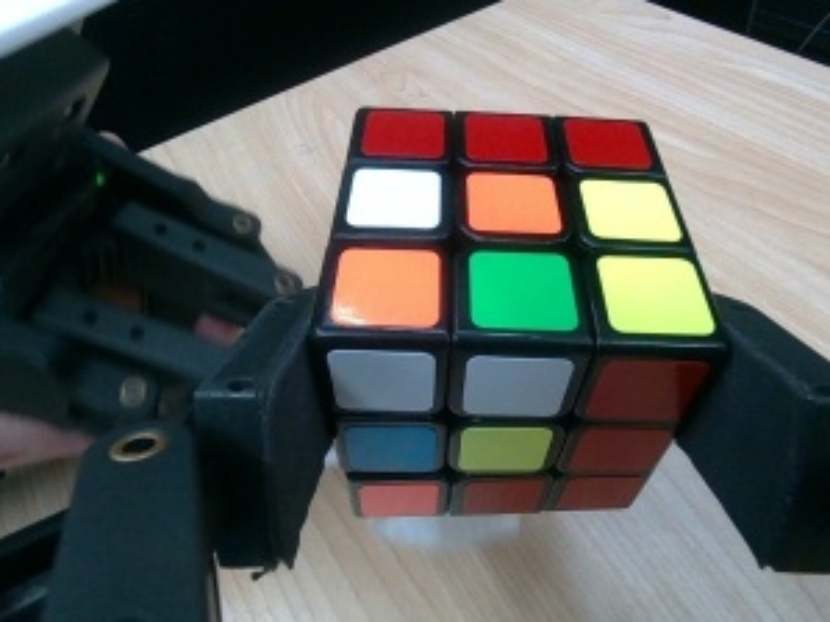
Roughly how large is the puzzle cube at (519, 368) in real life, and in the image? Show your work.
Real size ≈ 6.7 cm
Opposite edges: (519, 115), (519, 512)
Apparent size = 512 - 115 = 397 px
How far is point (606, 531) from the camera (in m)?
0.192
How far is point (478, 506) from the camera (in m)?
0.103
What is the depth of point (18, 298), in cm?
12.4
